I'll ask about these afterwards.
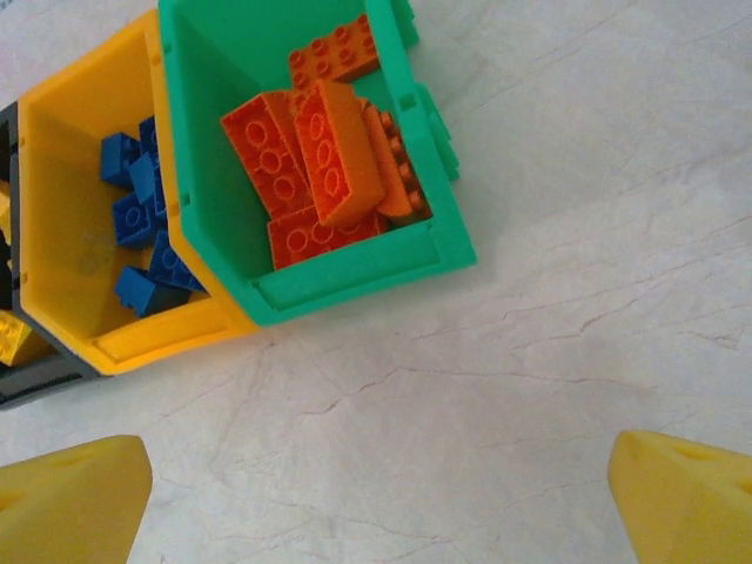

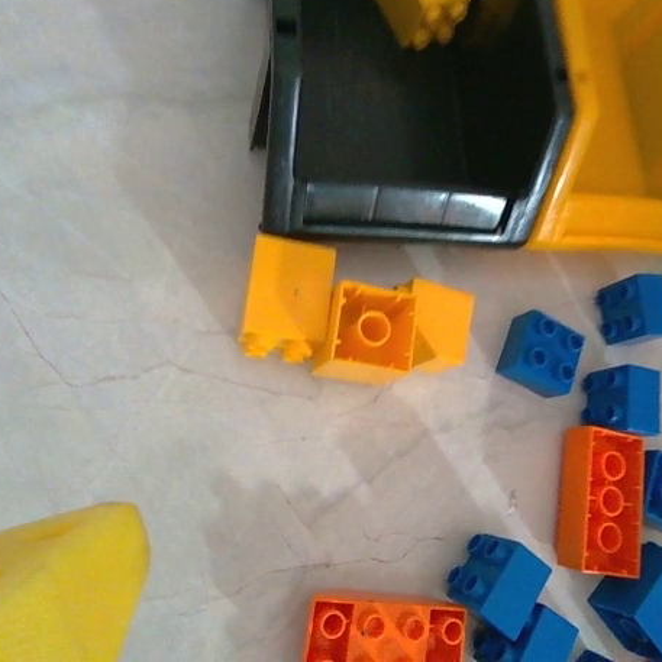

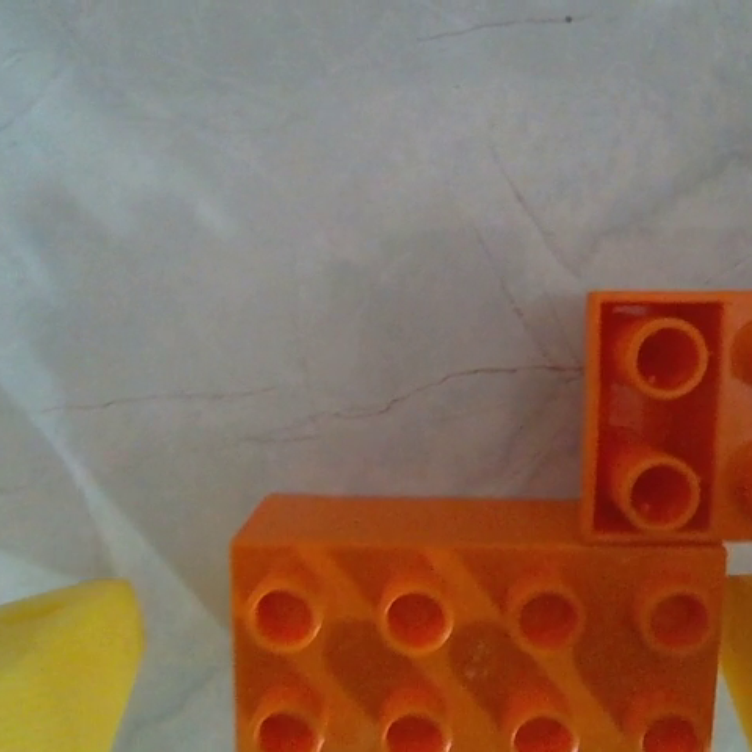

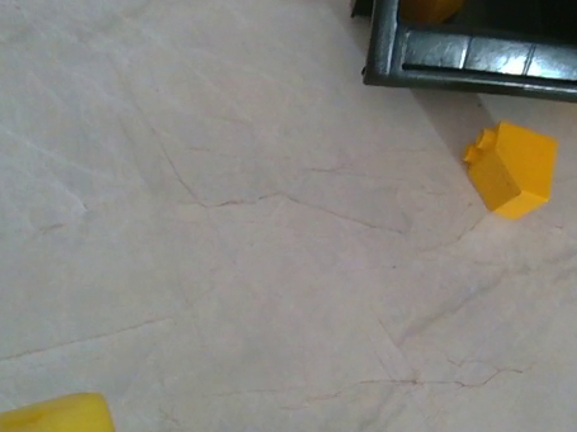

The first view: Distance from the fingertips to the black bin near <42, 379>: 310 mm.
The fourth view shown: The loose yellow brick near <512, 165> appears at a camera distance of 219 mm.
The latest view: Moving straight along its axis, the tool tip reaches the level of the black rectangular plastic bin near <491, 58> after 167 mm.
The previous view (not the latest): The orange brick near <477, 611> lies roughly 18 mm from the fingertips.
